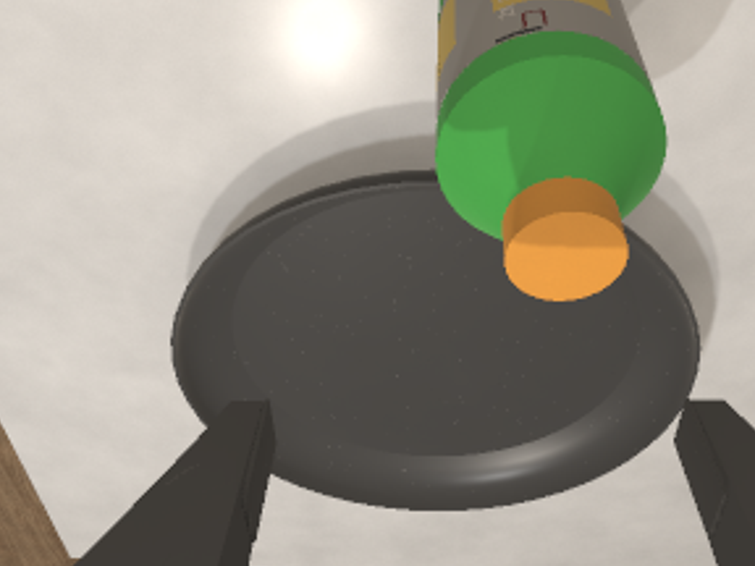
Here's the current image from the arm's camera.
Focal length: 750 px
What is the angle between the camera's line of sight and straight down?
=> 46 deg
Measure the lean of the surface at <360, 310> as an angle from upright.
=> 90 deg
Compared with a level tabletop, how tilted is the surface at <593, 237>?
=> 0 deg
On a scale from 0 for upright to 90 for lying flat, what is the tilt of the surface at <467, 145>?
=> 36 deg
